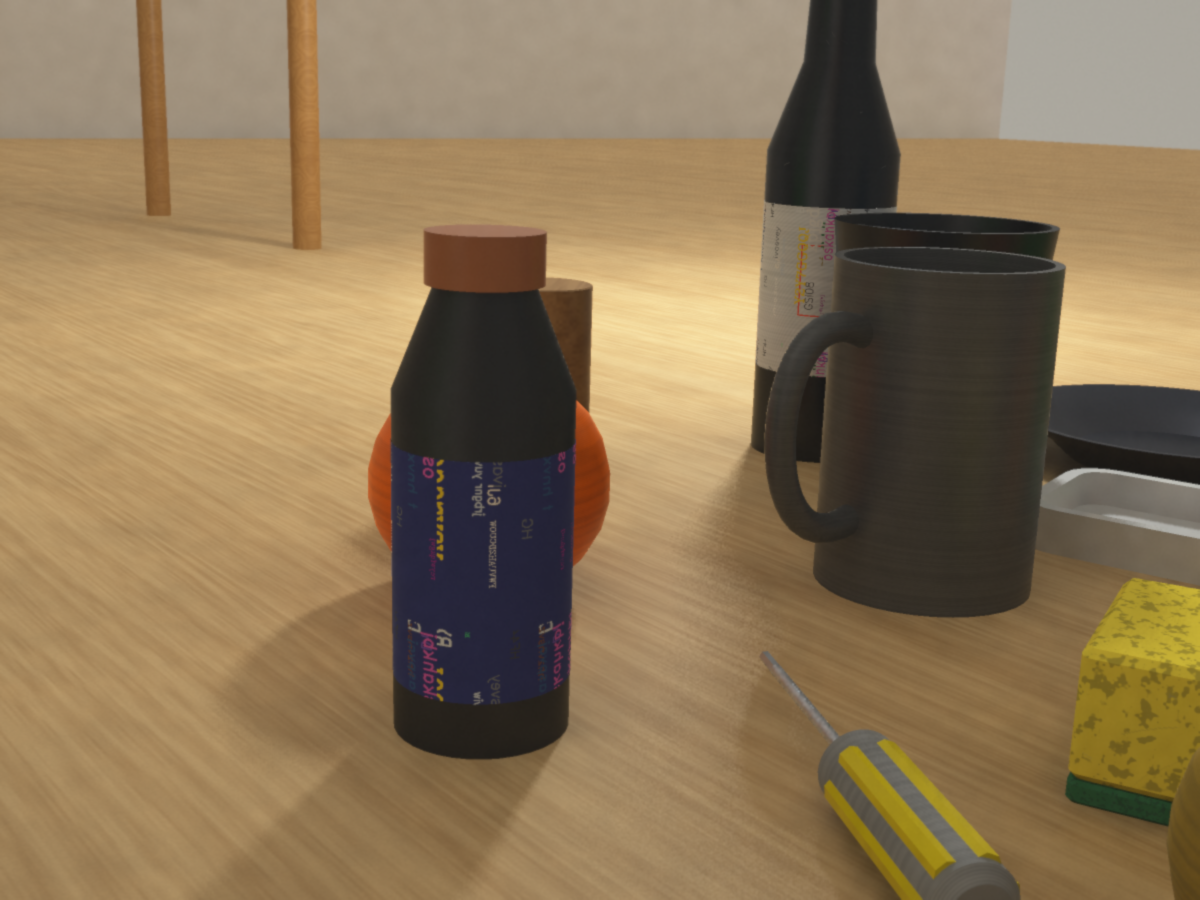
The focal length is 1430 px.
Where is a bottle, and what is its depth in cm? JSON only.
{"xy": [482, 503], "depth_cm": 34.0}
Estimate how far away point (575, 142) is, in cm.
419.8
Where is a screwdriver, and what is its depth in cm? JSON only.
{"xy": [901, 815], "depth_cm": 29.5}
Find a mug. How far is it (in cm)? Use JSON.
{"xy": [924, 427], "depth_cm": 44.9}
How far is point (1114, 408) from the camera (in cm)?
72.6
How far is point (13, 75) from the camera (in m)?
3.423
